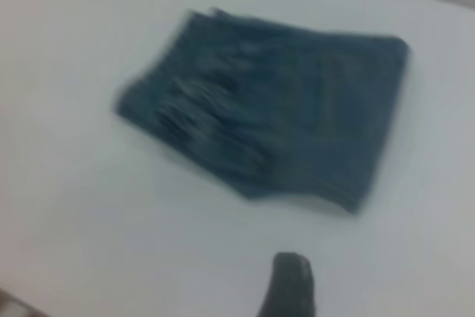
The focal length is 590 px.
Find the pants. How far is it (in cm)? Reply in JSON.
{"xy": [269, 124], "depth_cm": 61.8}
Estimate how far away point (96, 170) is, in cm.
60.2
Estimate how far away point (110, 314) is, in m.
0.502
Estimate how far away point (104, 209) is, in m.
0.571
